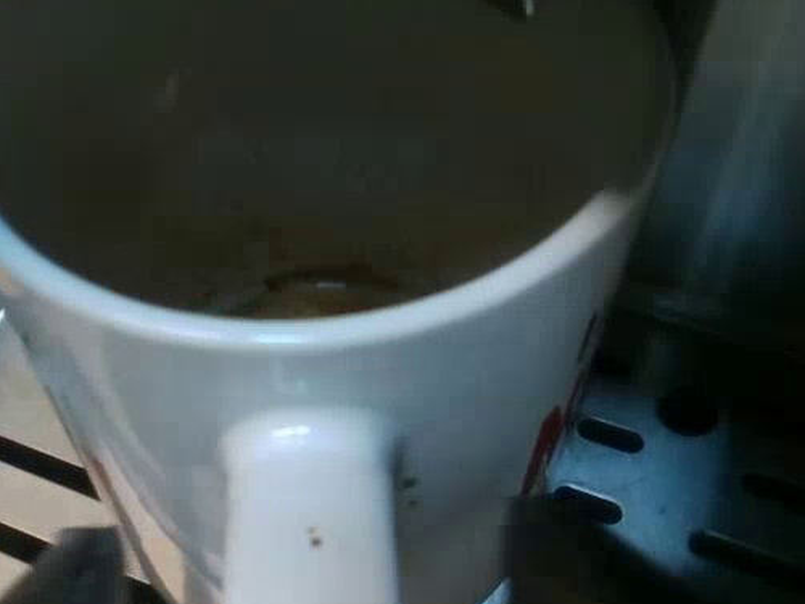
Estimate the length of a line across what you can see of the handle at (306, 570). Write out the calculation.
Real span ≈ 1.6 cm
Opposite edges: (226, 570), (395, 570)
Span in pixels = 395 − 226 = 169 px
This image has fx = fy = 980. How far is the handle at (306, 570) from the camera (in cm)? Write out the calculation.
Distance = focal length × real span ÷ span in pixels = 980 × 1.6 ÷ 169 = 9.3 cm
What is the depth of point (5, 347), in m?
0.209
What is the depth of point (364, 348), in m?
0.093
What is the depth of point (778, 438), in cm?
19.0
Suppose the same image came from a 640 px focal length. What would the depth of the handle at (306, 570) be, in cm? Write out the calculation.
Distance = focal length × real span ÷ span in pixels = 640 × 1.6 ÷ 169 = 6.1 cm
